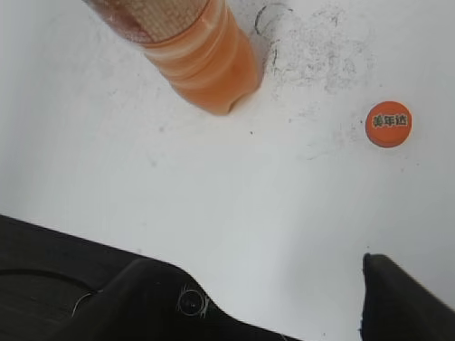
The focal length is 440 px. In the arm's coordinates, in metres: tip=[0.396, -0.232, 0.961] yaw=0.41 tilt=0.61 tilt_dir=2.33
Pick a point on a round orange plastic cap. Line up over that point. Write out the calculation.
Round orange plastic cap: at (387, 126)
Spot straight below the gripper: (317, 274)
Error right in the image ≈ 0.049 m
Error up in the image ≈ 0.094 m
Image right, in the arm's axes = (cos(yaw), sin(yaw)) = (cos(0.41), sin(0.41)) = (0.917, 0.399)
Image up, in the arm's axes = (-sin(yaw), cos(yaw)) = (-0.399, 0.917)
Move = error right × image right + error up × image up = 0.049 × (0.917, 0.399) + 0.094 × (-0.399, 0.917) = (0.007, 0.106) m
Target = tip + move = (0.396, -0.232) + (0.007, 0.106) = (0.403, -0.126) m
Distance to move = √(0.007² + 0.106²) = 0.106 m
Lined up before moving (within 0.02 m)? 0.106 ≥ 0.02, so no
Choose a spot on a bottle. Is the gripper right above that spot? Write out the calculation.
Bottle: at (193, 38)
Spot straight below the gripper: (317, 274)
Error right in the image ≈ -0.050 m
Error up in the image ≈ 0.119 m
Image right, in the arm's axes = (cos(yaw), sin(yaw)) = (cos(0.41), sin(0.41)) = (0.917, 0.399)
Image up, in the arm's axes = (-sin(yaw), cos(yaw)) = (-0.399, 0.917)
Move = error right × image right + error up × image up = -0.050 × (0.917, 0.399) + 0.119 × (-0.399, 0.917) = (-0.093, 0.089) m
Target = tip + move = (0.396, -0.232) + (-0.093, 0.089) = (0.303, -0.143) m
Distance to move = √((-0.093)² + 0.089²) = 0.129 m
Lined up (within 0.02 m)? 0.129 ≥ 0.02, so no
